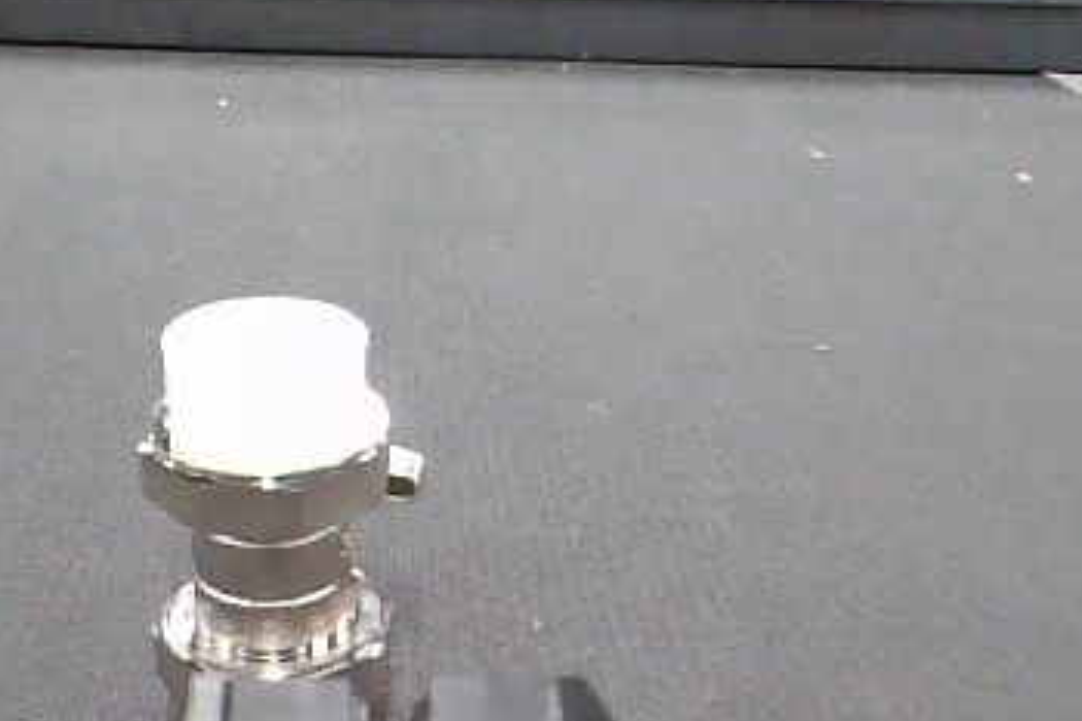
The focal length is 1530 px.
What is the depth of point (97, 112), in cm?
78.2
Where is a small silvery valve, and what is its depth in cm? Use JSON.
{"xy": [270, 453], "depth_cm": 28.4}
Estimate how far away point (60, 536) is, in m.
0.42
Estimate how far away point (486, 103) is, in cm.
82.0
